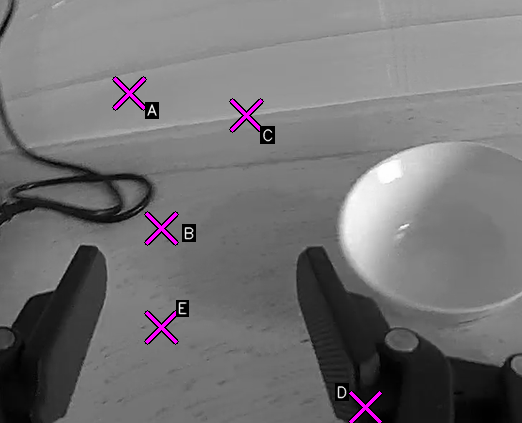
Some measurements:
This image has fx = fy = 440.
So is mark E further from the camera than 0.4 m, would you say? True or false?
false
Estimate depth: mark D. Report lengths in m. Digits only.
0.070
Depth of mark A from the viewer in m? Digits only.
0.341
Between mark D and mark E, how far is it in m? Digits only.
0.197
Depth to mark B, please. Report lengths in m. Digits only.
0.319
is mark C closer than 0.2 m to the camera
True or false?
false
